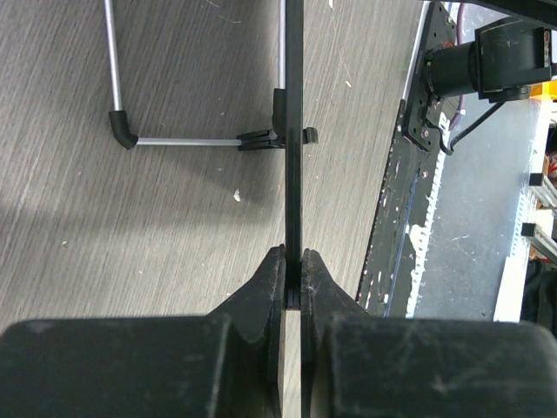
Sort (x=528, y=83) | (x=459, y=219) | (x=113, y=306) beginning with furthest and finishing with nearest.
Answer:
(x=459, y=219)
(x=528, y=83)
(x=113, y=306)

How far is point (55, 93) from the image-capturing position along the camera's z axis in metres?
0.23

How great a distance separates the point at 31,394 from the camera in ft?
0.10

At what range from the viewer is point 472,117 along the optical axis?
598mm

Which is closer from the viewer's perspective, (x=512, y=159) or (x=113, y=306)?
(x=113, y=306)

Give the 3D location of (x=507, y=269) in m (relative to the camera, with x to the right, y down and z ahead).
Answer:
(0.462, 0.122, 0.728)

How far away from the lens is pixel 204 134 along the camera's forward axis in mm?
297

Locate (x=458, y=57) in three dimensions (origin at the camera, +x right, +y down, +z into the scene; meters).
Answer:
(0.221, -0.186, 0.450)

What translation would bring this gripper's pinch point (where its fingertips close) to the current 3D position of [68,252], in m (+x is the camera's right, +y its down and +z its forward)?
(-0.137, 0.009, 0.092)

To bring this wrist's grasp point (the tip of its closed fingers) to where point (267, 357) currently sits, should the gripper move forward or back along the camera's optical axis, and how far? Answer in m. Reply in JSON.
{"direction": "back", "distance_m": 0.096}

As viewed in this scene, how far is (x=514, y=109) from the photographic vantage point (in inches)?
28.31

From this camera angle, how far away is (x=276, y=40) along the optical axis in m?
0.34

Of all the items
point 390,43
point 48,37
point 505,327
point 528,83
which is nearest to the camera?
point 505,327

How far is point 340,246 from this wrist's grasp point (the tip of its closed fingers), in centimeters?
26.8

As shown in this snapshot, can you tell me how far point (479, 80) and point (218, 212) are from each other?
13.59 inches

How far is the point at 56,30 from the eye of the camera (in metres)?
0.23

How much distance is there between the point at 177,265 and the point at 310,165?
0.16 m

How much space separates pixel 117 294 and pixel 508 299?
0.76 meters

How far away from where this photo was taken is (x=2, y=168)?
0.22 m

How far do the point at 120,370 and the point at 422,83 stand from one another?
1.727ft

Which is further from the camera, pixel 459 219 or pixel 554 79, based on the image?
pixel 459 219

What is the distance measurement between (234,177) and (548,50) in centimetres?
34.7

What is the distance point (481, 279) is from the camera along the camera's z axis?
0.66 metres

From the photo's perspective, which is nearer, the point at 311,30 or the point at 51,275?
the point at 51,275

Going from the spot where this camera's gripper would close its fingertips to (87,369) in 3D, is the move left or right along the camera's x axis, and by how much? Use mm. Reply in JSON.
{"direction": "left", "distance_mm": 21}

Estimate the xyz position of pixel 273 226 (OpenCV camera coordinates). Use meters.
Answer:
(-0.004, 0.016, 0.346)

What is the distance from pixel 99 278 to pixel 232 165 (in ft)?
0.43
